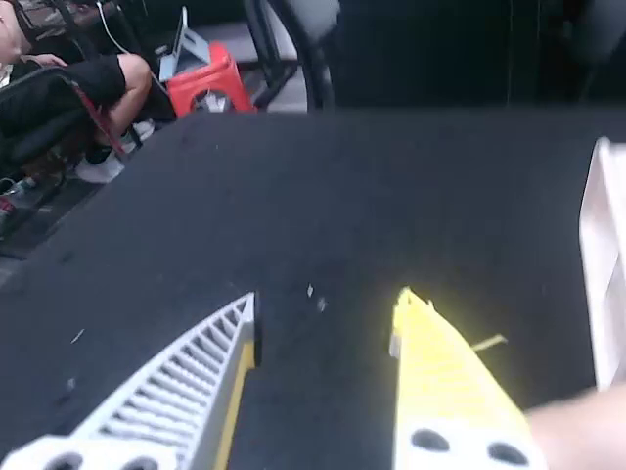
Operator: From the camera's point of view, is the point at 501,223 more than 600 millimeters away?
Robot: no
Operator: From the camera's point of view, is the point at 315,367 more than 200 millimeters away?
Robot: yes
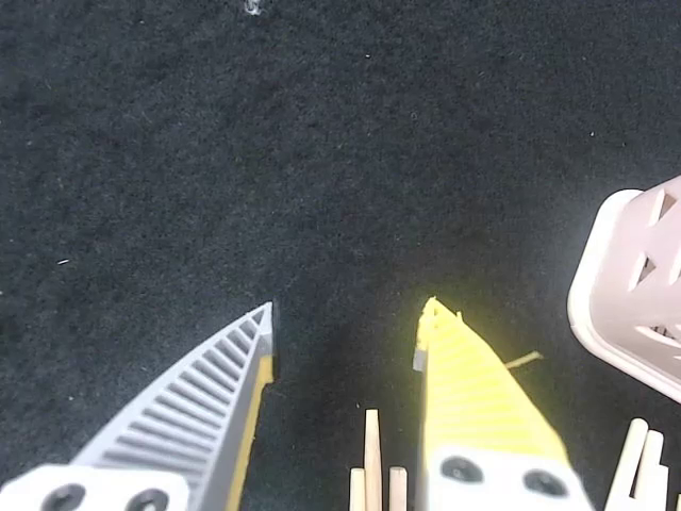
Operator: From the camera's point of view, is the point at 665,21 more than 430 millimeters away?
Robot: no
Operator: From the camera's point of view, is the point at 565,273 more than 100 millimeters away?
Robot: yes
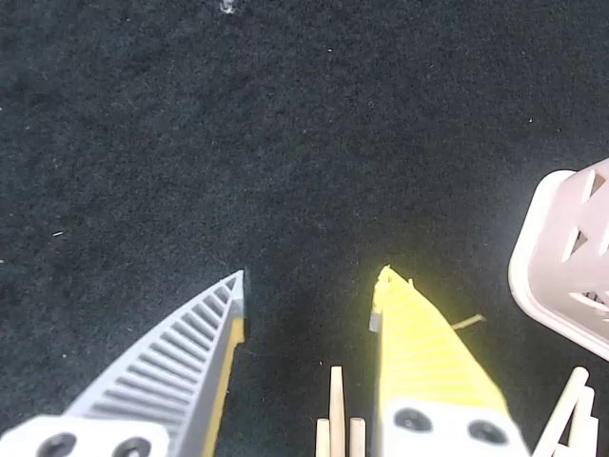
Operator: From the camera's point of view, is the point at 472,304 more than 400 millimeters away?
Robot: no
Operator: From the camera's point of view, is the point at 79,165 more than 70 millimeters away?
Robot: yes
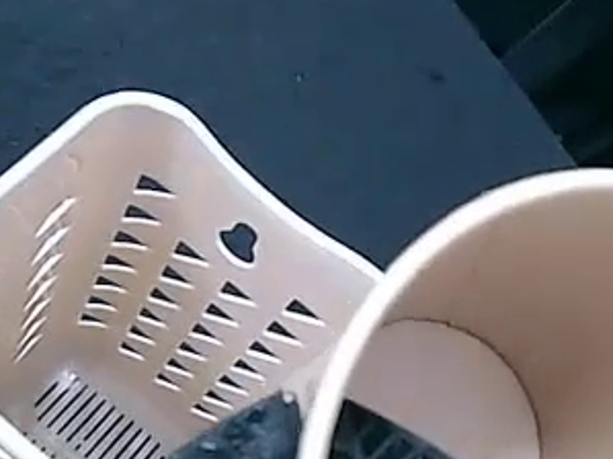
Operator: From the camera's point of view, is the point at 501,89 more than 250 millimeters away?
Robot: yes
Operator: From the camera's point of view, is the point at 169,212 more than 200 millimeters away?
Robot: yes
